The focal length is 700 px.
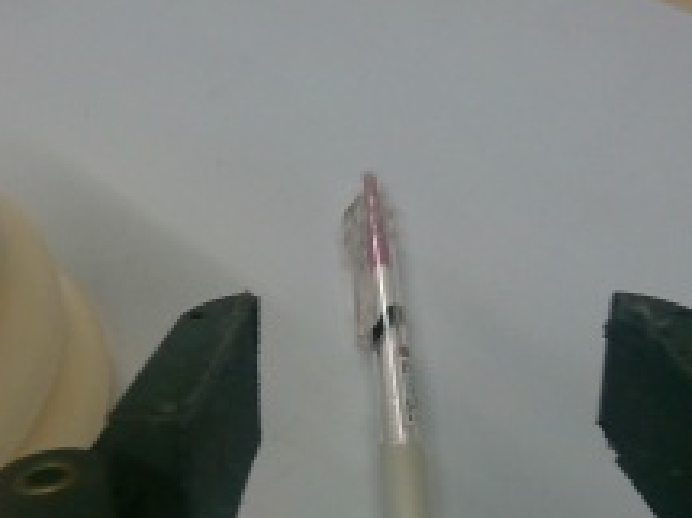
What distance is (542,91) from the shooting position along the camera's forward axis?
261 mm

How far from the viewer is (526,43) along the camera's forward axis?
276 millimetres

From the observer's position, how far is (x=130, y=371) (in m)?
0.205

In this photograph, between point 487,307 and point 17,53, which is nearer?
point 487,307

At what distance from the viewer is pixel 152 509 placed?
0.069 metres

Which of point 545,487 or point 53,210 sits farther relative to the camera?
point 53,210

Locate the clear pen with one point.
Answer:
[391,387]

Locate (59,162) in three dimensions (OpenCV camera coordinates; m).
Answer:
(-0.102, -0.034, 0.254)

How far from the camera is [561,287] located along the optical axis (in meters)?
0.213

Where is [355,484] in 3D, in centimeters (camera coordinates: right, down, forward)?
(0.3, 6.0, 18.2)

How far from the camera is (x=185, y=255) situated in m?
0.227

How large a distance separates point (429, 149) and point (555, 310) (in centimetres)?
7.5

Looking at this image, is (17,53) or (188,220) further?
(17,53)

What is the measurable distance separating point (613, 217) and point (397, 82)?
95mm

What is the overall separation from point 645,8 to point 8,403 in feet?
0.889

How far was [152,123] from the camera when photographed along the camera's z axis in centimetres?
26.2

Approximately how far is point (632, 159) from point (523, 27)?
0.250 feet

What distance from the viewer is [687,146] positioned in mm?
243
